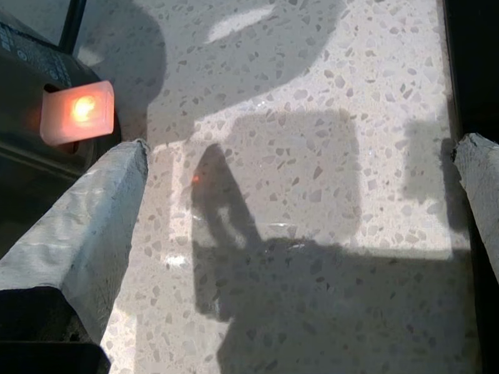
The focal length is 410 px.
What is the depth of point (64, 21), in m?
0.202
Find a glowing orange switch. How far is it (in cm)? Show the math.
Location: (78, 107)
Endpoints: (40, 120), (114, 106)
Span in pixels = sqrt((114 - 40)^2 + (120 - 106)^2) = 75 px
Real span ≈ 2.4 cm
Distance = focal length * real span / span in pixels = 410 * 2.4 / 75 = 13.1 cm
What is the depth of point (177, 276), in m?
0.150
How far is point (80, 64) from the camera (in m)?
0.171
